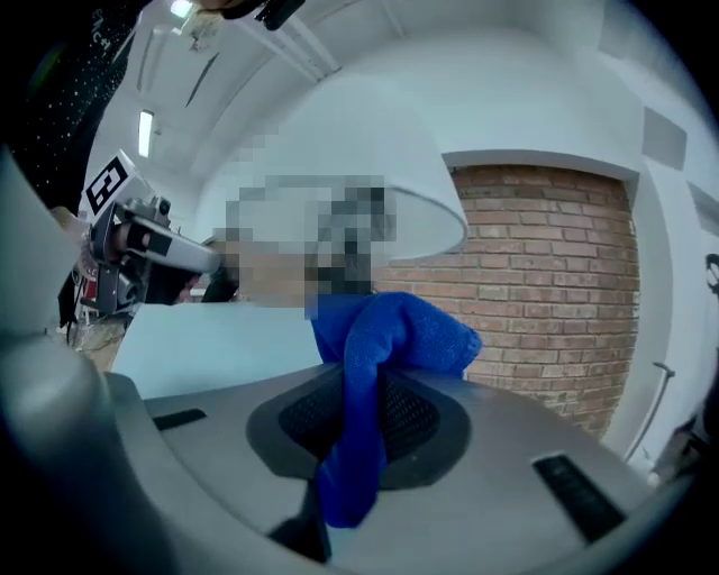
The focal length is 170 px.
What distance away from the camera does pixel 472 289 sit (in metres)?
0.588

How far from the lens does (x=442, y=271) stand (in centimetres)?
64.8

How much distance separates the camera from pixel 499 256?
0.542 metres

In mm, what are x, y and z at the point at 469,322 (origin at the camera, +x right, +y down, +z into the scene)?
(417, 161, 586)

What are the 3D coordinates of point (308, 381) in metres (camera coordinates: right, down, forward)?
(-0.026, 0.048, 0.073)

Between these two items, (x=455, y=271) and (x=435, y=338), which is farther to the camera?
(x=455, y=271)

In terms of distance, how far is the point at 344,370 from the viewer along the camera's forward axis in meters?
0.090

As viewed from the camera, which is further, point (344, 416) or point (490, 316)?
point (490, 316)

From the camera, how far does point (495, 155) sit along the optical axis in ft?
1.499

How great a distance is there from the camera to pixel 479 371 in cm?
54.9

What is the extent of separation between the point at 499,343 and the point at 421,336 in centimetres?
68.8

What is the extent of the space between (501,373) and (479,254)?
48.1 centimetres

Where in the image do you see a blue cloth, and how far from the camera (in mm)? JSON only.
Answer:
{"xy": [389, 338], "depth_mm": 93}

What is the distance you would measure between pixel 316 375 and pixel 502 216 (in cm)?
80.2

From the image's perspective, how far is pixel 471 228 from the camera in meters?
0.598

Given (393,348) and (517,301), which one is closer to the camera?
(393,348)

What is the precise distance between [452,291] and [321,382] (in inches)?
26.31

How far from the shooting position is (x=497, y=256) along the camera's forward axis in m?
0.547
